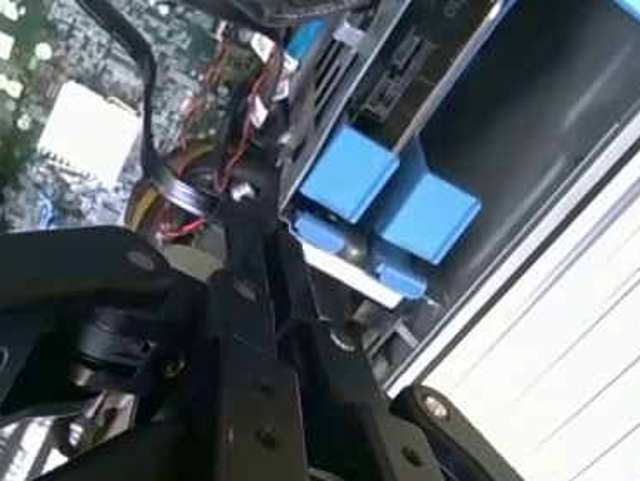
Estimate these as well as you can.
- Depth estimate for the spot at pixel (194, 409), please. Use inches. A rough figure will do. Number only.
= 4
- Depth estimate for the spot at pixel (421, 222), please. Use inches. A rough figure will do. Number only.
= 9
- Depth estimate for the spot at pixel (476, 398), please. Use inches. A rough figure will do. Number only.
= 18
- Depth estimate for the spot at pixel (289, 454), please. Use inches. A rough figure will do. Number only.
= 3
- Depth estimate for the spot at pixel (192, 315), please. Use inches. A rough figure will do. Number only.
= 4
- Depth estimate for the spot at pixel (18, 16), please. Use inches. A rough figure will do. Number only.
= 13
